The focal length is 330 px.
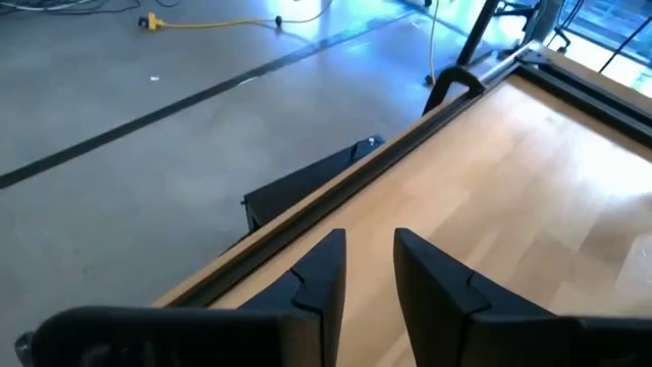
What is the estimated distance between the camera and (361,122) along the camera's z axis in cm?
186.3

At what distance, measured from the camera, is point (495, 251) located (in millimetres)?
401

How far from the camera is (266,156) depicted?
160.0 cm

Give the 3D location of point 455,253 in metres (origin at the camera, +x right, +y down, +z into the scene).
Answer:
(0.152, 0.080, 0.393)

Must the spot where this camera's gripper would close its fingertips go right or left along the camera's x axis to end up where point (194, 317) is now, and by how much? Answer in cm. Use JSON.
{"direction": "left", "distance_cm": 2.5}

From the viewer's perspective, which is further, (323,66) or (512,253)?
(323,66)

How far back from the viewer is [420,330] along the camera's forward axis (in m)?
0.07

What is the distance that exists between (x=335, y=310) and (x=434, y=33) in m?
3.06

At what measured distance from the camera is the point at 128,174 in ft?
4.66

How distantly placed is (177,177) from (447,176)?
50.61 inches

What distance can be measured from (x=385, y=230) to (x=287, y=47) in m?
2.18

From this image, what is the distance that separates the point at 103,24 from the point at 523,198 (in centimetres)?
267.8

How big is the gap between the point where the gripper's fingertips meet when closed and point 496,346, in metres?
0.07

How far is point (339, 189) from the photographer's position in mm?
417

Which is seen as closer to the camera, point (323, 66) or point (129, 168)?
point (129, 168)

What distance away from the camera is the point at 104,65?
1894 mm

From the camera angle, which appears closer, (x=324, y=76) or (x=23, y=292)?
(x=23, y=292)

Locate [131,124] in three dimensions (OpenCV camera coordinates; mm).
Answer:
(-970, -304, 1605)

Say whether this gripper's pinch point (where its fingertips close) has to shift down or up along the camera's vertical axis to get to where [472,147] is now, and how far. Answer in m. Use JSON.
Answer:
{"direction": "up", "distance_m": 0.080}

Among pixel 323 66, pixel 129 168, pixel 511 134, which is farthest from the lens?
pixel 323 66

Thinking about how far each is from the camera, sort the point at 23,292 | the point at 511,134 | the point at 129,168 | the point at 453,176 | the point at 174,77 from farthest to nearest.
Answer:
the point at 174,77
the point at 129,168
the point at 23,292
the point at 511,134
the point at 453,176

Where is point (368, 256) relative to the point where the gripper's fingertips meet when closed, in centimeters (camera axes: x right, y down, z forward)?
(3.5, 6.1, 26.7)

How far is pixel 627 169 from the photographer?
524 mm

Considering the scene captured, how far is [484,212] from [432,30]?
269.3cm

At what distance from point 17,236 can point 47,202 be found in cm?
15.6

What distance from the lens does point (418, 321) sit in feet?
0.22

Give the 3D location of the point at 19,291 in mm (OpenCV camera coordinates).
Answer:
(-1007, 340, 1061)
